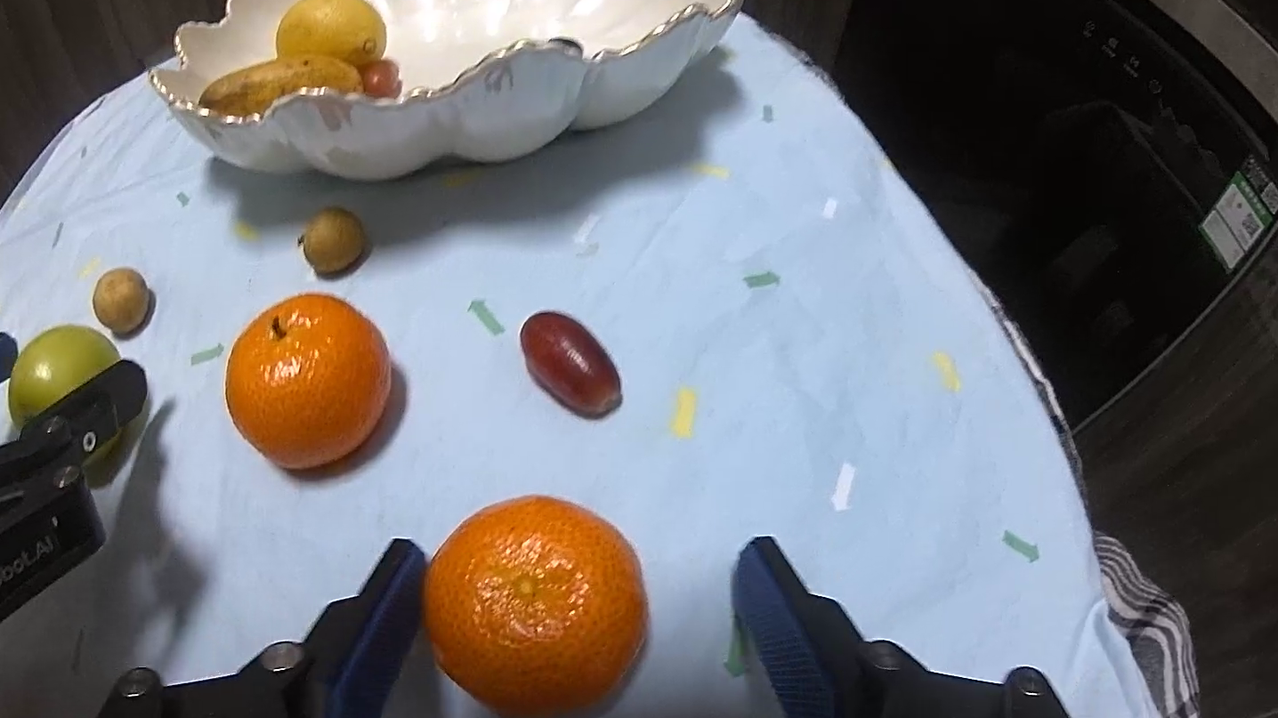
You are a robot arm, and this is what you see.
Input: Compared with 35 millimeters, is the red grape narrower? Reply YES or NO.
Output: YES
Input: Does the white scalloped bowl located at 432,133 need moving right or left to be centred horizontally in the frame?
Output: right
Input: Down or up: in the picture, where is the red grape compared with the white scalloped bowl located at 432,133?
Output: down
